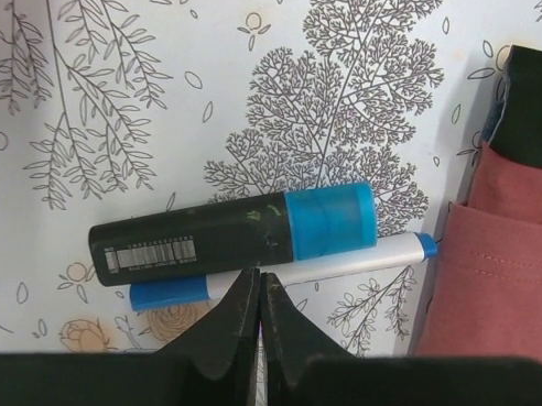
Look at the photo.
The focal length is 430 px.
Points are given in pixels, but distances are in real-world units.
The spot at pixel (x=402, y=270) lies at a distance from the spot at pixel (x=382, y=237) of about 1.8 centimeters.
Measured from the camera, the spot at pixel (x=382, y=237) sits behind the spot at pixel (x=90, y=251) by 2.5 centimeters.
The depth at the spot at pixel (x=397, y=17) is 16.2 centimeters.
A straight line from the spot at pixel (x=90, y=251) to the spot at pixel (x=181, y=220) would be 3.5 centimeters long.
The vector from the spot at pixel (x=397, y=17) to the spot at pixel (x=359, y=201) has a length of 6.9 centimeters.
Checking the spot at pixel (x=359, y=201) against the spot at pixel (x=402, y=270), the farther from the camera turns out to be the spot at pixel (x=402, y=270).
